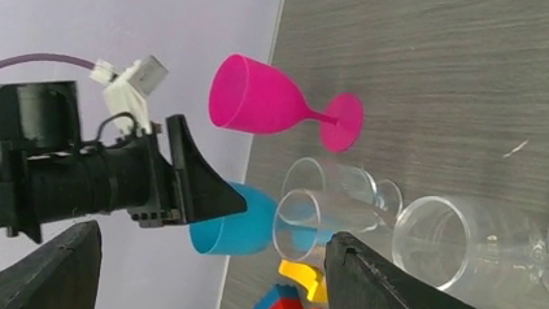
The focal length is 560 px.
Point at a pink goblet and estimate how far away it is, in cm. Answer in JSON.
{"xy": [257, 101], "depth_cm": 59.1}
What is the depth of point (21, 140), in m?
0.449
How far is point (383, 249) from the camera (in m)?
0.587
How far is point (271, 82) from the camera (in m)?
0.601
